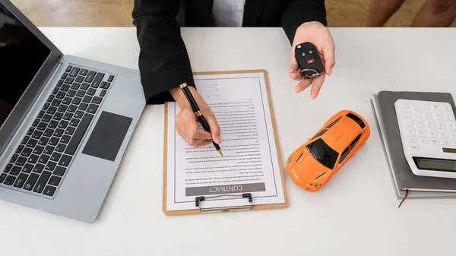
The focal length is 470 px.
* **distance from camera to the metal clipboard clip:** 85.6 cm
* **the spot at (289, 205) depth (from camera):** 86.9 cm
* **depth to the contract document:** 91.9 cm
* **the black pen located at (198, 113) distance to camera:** 89.5 cm
